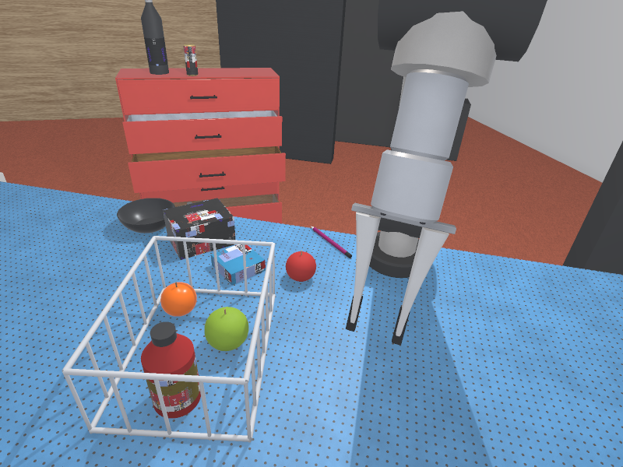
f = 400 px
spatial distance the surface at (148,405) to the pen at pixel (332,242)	49.6 cm
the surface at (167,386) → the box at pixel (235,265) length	31.3 cm
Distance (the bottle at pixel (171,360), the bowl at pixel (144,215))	56.2 cm
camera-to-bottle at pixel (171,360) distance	49.1 cm
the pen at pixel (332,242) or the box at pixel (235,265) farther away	the pen
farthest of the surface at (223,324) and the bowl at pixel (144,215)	the bowl at pixel (144,215)
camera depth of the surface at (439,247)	34.1 cm
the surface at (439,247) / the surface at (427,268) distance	2.2 cm
